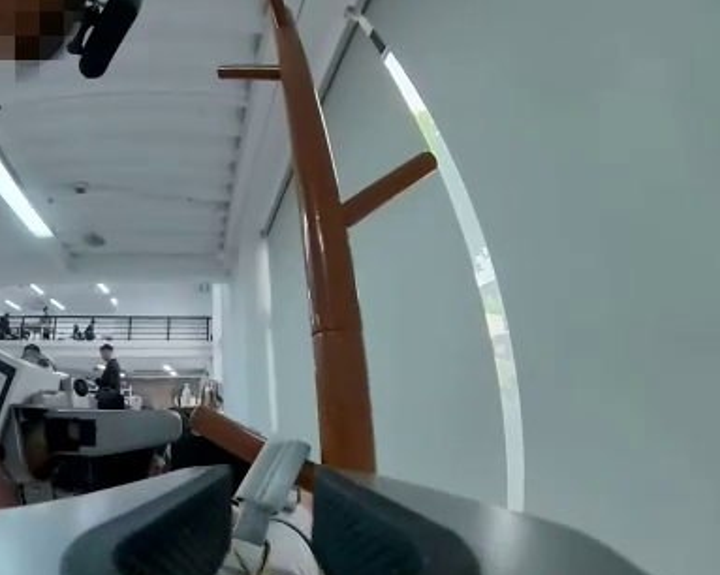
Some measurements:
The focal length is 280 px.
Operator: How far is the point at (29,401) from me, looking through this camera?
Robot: 10.3 cm
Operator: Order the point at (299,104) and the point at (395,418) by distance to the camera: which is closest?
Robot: the point at (299,104)
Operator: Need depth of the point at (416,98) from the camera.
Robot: 75.7 cm
